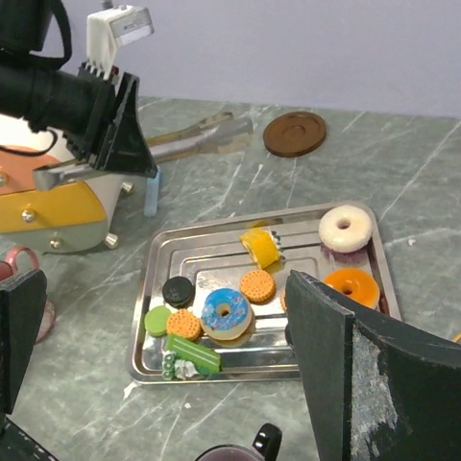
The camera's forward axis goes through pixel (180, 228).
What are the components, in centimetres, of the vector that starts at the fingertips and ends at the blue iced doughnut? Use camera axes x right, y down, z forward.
[7.0, 9.0, 41.0]
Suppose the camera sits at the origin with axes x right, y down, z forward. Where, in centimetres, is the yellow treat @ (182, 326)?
[0.3, 13.2, 56.5]
